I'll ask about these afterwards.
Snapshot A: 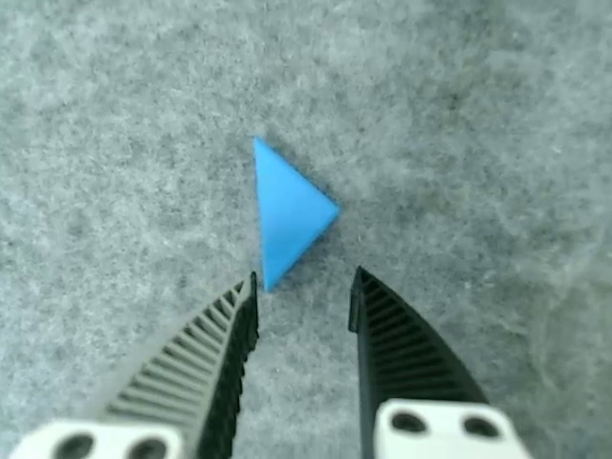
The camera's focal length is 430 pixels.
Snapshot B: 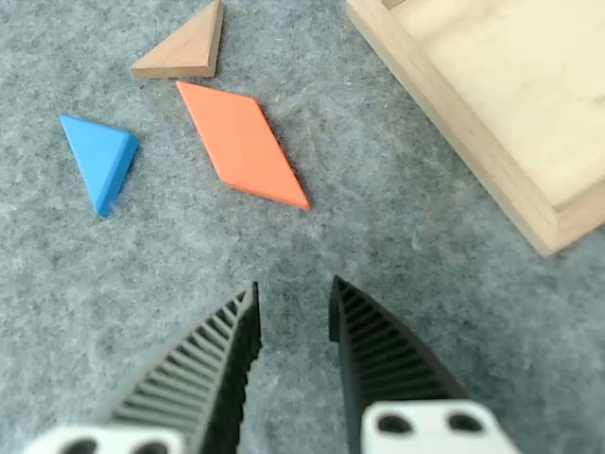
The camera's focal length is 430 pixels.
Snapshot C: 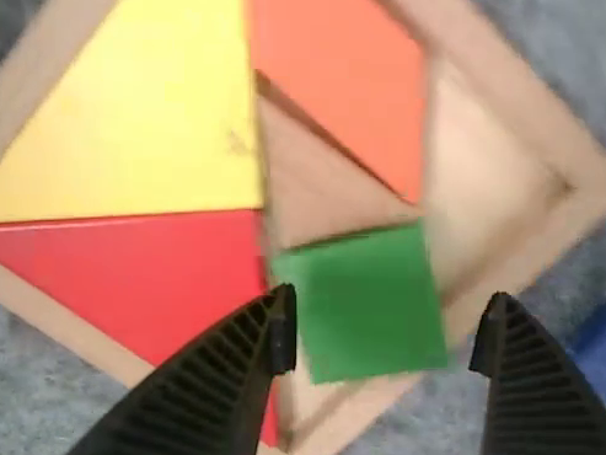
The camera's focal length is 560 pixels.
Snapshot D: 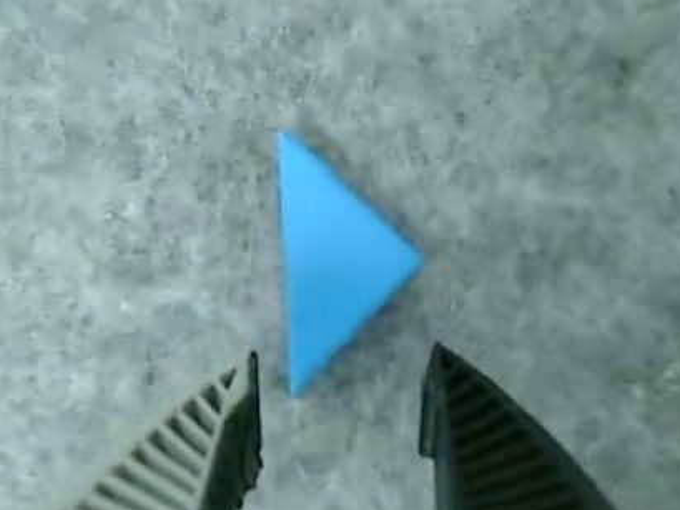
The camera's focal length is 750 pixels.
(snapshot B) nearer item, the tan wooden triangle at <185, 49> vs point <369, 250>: Point <369, 250>
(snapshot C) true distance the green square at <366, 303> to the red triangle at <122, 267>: 6.3cm
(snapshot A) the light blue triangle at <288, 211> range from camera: 12.6cm
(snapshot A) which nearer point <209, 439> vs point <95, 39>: Point <209, 439>
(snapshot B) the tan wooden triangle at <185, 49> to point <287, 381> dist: 14.4cm
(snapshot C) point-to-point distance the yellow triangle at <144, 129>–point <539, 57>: 9.7cm
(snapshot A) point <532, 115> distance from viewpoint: 13.2cm
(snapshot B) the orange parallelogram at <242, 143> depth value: 17.4cm
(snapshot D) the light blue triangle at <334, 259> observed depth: 12.9cm
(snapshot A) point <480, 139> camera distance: 13.3cm
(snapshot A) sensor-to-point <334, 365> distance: 13.6cm
